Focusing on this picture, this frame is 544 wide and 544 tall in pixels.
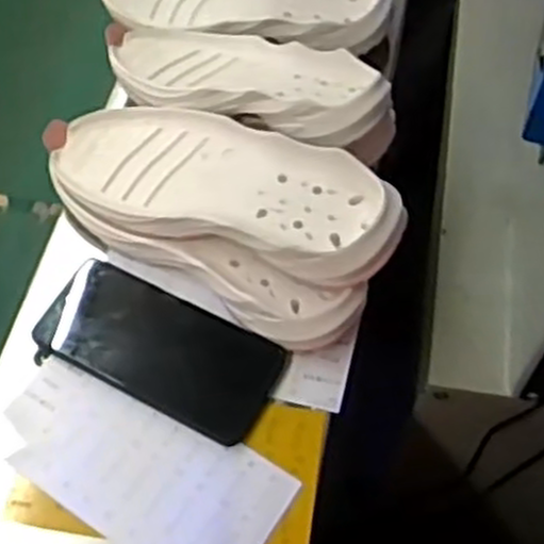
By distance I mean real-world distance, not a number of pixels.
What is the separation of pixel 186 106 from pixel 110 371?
21.0 cm

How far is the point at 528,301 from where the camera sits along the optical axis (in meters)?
0.649

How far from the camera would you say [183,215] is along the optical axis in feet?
1.923

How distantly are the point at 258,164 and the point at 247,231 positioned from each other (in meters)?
0.057

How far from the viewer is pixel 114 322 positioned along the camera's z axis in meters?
0.593

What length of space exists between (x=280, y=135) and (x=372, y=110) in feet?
0.218

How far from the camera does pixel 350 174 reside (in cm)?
56.9

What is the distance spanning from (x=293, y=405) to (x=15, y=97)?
391mm

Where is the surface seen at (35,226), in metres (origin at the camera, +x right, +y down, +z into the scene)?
(-0.188, -0.036, 0.672)

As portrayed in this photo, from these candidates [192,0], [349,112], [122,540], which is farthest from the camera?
[192,0]

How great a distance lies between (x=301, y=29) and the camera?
27.59 inches

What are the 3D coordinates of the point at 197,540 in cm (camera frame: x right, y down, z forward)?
(-4.6, 16.5, 52.9)

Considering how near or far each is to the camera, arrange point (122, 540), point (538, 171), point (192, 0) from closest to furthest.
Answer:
point (122, 540) → point (538, 171) → point (192, 0)

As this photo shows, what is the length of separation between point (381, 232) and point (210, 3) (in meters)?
0.318

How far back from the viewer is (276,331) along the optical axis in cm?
57.5

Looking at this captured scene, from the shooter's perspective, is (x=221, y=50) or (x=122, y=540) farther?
(x=221, y=50)

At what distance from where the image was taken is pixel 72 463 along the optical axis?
1.811 ft

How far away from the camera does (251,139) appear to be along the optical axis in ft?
1.984

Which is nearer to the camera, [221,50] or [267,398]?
[267,398]

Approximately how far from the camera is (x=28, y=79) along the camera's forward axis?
764mm

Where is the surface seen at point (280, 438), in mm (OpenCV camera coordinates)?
(5, 108, 558)

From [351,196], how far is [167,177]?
14.3 centimetres

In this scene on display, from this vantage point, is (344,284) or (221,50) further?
(221,50)
